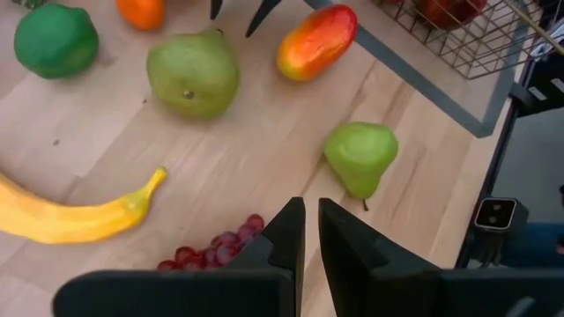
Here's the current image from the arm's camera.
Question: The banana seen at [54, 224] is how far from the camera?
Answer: 8.6 in

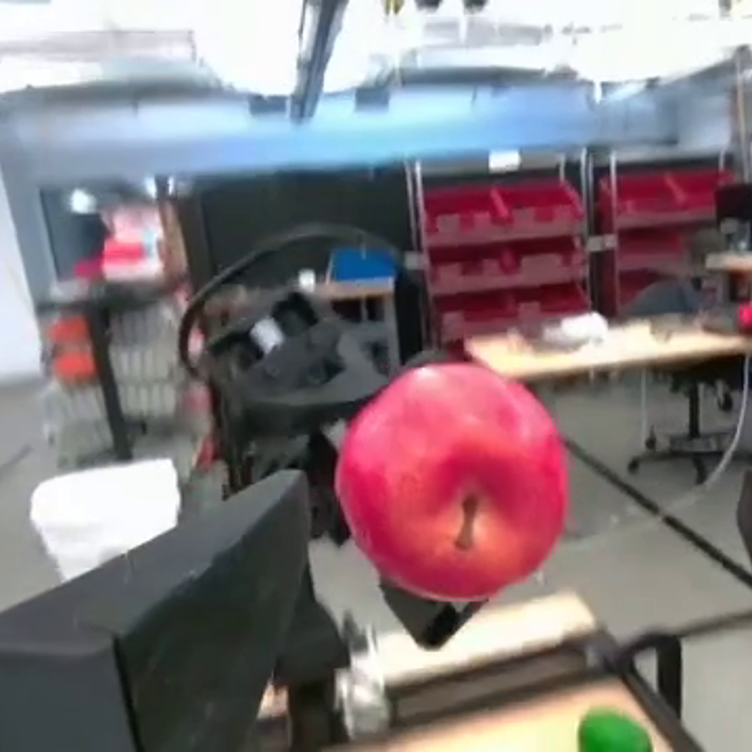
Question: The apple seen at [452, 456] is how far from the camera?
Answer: 8.2 in

